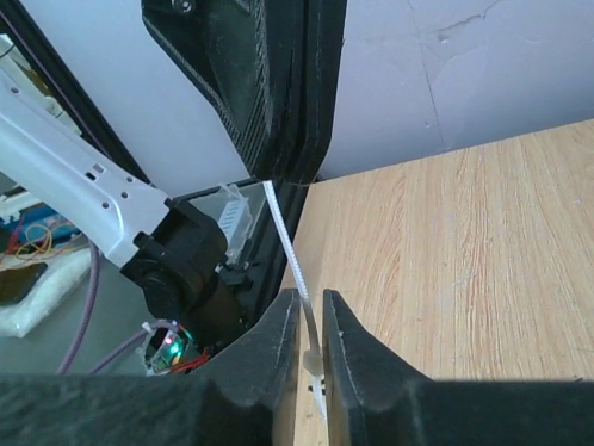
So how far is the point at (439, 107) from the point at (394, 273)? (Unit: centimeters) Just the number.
27.8
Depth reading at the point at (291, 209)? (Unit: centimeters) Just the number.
64.9
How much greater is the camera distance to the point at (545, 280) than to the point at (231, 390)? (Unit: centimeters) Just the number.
32.2
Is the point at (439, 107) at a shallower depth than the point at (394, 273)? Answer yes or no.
no
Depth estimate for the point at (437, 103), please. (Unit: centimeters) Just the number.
63.1
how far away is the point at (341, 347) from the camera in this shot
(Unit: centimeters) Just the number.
9.3
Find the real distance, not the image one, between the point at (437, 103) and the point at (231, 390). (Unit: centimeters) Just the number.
62.3
